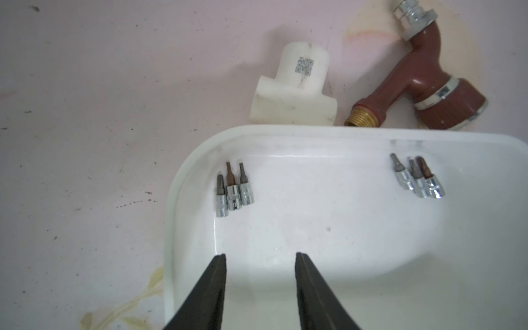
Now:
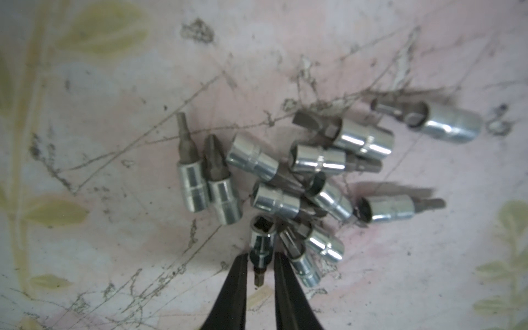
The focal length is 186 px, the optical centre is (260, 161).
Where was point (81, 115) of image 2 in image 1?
out of view
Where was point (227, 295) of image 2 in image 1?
on the gripper
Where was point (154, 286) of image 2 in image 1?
out of view
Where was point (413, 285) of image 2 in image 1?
out of view
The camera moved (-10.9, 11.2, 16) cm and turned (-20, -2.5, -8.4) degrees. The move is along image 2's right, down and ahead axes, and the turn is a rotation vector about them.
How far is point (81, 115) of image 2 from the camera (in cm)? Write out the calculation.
Match in image 1: out of view, so can't triangulate
Estimated depth ≈ 6.6 cm
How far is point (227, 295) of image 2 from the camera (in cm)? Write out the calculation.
Match in image 1: it moves with the camera, so can't triangulate
Estimated depth ≈ 6.8 cm
